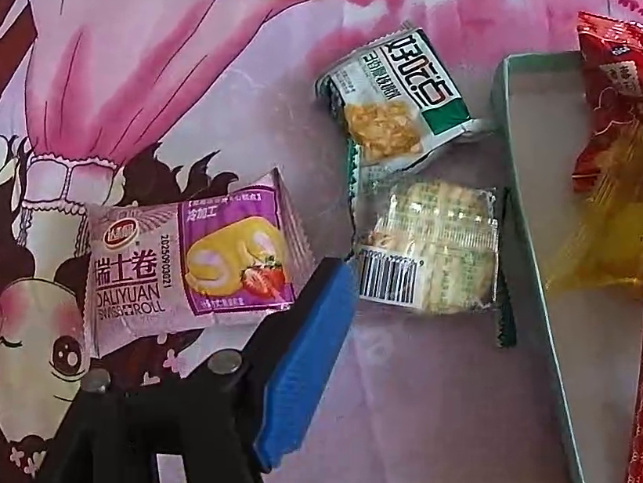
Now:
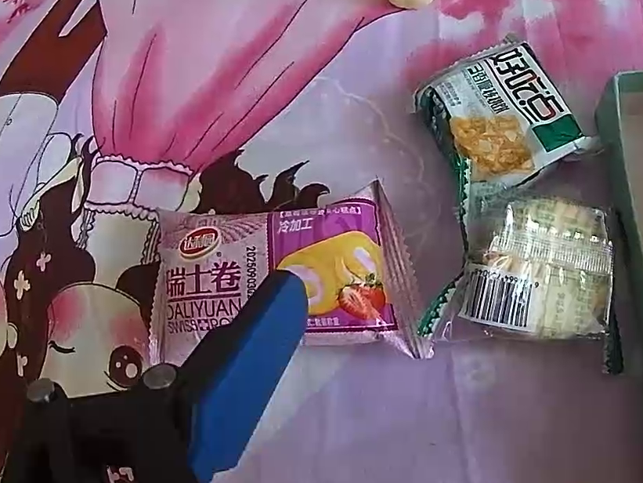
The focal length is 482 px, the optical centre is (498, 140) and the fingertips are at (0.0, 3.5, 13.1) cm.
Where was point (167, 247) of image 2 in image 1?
[94, 239]
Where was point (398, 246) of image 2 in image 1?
[296, 229]
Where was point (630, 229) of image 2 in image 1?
[517, 208]
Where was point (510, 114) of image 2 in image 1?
[401, 100]
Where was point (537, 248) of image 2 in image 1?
[421, 228]
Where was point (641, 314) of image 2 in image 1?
[532, 290]
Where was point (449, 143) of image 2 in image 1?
[346, 129]
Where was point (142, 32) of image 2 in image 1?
[69, 32]
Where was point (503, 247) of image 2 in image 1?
[386, 228]
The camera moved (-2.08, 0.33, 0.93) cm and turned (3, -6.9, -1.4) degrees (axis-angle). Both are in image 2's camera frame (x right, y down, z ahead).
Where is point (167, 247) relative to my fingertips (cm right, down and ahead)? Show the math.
Same point in image 1: (94, 239)
Lens distortion: too large to triangulate
Estimated depth ~ 14.4 cm
Right of the camera ~ -12.2 cm
Down from the camera ~ 3.9 cm
From the fingertips = (right, down, depth) - fingertips = (-12.2, 3.9, 14.4) - (0.0, 3.5, 13.1) = (-12.2, 0.4, 1.3) cm
Between the fingers? no
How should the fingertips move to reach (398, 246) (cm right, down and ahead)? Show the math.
Same point in image 1: (296, 229)
Lens distortion: too large to triangulate
Estimated depth ~ 16.4 cm
Right of the camera = (x - centre x) * depth / focal length = (398 - 498) * 16.4 / 482 = -3.4 cm
Down from the camera = (y - centre y) * depth / focal length = (246 - 140) * 16.4 / 482 = 3.6 cm
From the fingertips = (right, down, depth) - fingertips = (-3.4, 3.6, 16.4) - (0.0, 3.5, 13.1) = (-3.4, 0.1, 3.3) cm
Between the fingers? no
